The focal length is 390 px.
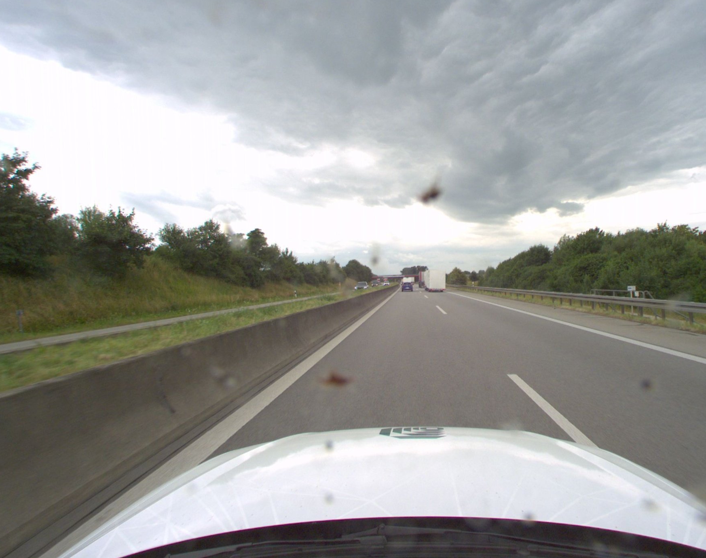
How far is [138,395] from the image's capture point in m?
4.03

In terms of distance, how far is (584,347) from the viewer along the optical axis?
7935 millimetres

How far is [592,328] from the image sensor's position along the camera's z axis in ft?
35.3

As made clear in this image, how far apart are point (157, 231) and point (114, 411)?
44337 millimetres

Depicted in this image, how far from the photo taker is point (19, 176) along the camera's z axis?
27211 millimetres

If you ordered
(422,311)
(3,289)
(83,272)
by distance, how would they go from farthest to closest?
(83,272) → (3,289) → (422,311)

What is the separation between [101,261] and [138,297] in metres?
4.29

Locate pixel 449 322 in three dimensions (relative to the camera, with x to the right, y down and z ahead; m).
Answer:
(3.47, 1.54, 13.60)

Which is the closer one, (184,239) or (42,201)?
(42,201)

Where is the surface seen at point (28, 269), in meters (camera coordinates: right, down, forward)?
(-19.79, -0.56, 27.45)

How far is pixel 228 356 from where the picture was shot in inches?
228

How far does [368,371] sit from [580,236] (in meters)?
76.4

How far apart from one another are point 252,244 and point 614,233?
6459 centimetres

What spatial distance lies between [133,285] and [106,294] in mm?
4433

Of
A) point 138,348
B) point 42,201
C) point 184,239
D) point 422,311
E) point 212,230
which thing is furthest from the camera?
point 212,230

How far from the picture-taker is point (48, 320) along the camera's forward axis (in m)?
23.3

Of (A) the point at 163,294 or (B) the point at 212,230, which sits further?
(B) the point at 212,230

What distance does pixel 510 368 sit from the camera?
6.36 m

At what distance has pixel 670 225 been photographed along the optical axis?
49.3 meters

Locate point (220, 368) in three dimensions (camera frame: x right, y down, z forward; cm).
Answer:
(-170, 117, 547)

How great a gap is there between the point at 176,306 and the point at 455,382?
107 ft

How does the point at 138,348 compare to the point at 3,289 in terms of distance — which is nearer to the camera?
the point at 138,348

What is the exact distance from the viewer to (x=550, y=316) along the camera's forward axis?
14.8 metres
